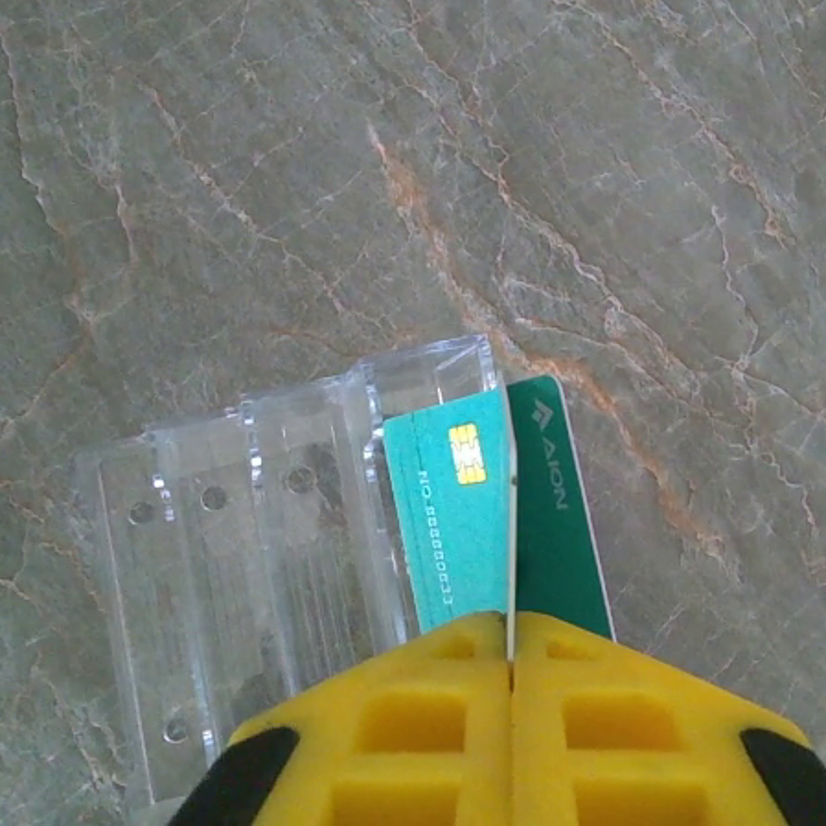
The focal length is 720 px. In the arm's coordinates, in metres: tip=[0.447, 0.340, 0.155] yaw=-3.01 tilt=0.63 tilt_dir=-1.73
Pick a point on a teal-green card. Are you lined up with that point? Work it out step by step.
Teal-green card: pixel (446, 514)
Going straight down, the gripper lands at: (478, 605)
Gap right in the image ≈ -0.005 m
Gap up in the image ≈ 0.016 m
Image right, in the arm's axes = (cos(yaw), sin(yaw)) = (cos(-3.01), sin(-3.01)) = (-0.991, -0.131)
Image up, in the arm's axes = (-sin(yaw), cos(yaw)) = (0.131, -0.991)
Move = gap right × image right + gap up × image up = -0.005 × (-0.991, -0.131) + 0.016 × (0.131, -0.991) = (0.007, -0.015) m
New position = tip + move = (0.447, 0.340) + (0.007, -0.015) = (0.454, 0.325) m
Length of the move = √(0.007² + (-0.015)²) = 0.017 m
Lined up (within 0.02 m)? 0.017 < 0.02, so yes
